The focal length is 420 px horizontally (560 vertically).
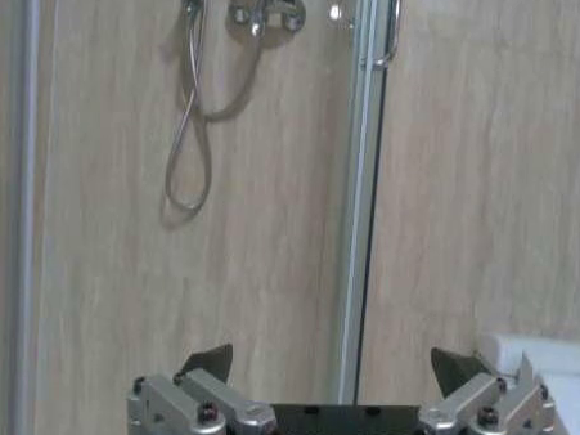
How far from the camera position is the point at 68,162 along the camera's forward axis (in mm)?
1224

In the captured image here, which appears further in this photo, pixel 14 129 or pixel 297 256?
pixel 297 256

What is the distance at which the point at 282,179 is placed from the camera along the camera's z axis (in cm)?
122.0

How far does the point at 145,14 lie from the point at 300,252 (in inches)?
26.24

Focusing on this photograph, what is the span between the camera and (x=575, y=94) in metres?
1.213

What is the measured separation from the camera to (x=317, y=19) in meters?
1.209

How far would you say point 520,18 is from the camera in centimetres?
120.7

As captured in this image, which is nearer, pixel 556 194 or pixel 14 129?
pixel 14 129

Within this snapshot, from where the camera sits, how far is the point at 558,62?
3.972 feet

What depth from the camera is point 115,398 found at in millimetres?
1244

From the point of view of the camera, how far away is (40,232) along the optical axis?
1.191 meters

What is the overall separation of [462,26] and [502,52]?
13.3 cm

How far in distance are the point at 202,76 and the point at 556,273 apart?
1.133 m

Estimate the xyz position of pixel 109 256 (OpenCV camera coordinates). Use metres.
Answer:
(-0.509, 0.083, 1.230)

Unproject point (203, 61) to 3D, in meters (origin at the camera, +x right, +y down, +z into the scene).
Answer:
(-0.240, -0.333, 1.213)

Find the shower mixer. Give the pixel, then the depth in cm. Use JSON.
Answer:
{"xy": [265, 7], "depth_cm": 116.1}

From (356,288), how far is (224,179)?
1.772 feet

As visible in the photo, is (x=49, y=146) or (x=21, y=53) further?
(x=49, y=146)
